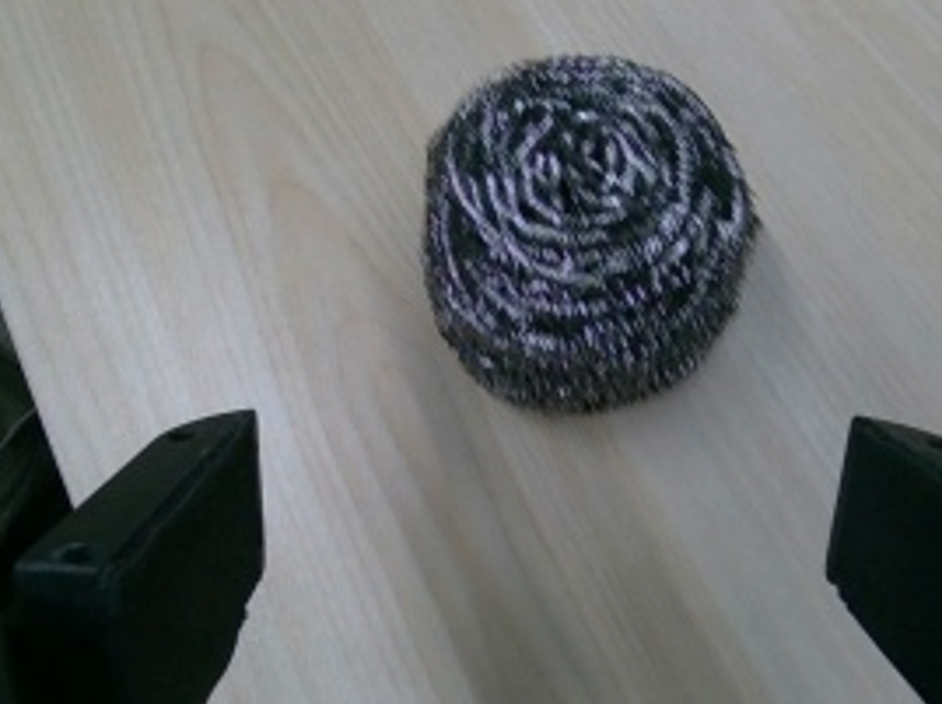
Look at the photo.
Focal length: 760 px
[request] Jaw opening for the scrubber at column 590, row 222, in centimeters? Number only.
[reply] 5.5
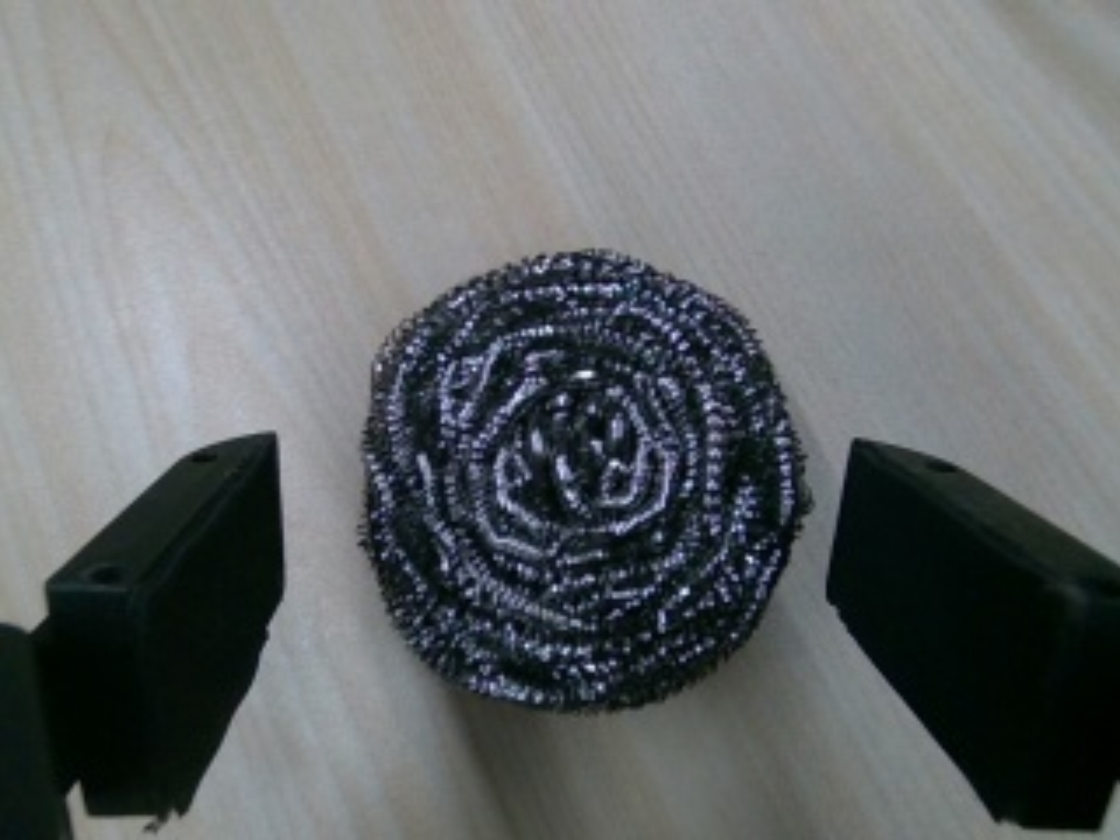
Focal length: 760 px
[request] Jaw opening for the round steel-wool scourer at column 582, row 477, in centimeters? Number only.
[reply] 5.5
